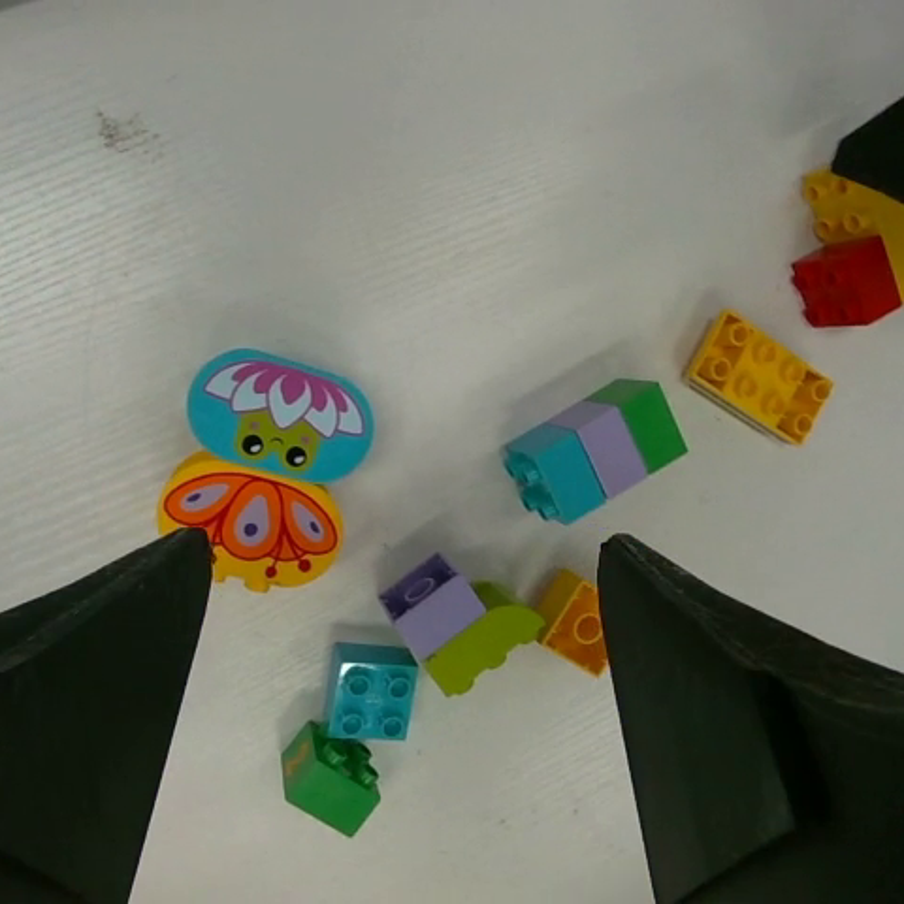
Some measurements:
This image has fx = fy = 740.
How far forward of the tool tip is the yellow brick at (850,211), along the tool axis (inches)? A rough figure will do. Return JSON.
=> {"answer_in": 7}
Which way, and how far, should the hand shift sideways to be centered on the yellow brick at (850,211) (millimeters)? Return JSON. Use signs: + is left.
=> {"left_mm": -180}
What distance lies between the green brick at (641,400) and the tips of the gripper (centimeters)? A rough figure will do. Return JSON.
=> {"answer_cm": 16}
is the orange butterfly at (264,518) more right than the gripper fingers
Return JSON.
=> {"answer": false}
